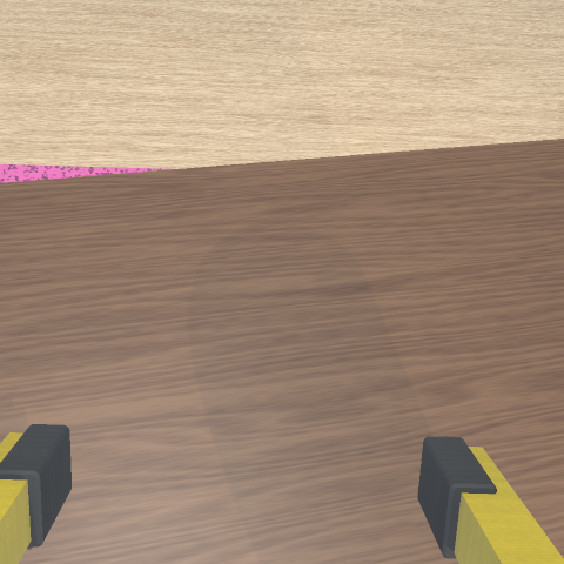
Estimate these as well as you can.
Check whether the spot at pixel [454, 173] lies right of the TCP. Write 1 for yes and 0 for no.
1
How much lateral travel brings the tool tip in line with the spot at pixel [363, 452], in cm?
The off-center distance of the spot at pixel [363, 452] from the gripper centerline is 4.4 cm right.
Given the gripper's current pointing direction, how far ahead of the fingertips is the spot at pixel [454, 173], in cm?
The along-axis distance from the fingertips to the spot at pixel [454, 173] works out to 22.6 cm.
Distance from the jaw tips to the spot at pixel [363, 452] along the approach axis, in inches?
To be level with the spot at pixel [363, 452], the gripper must still advance 4.3 in.
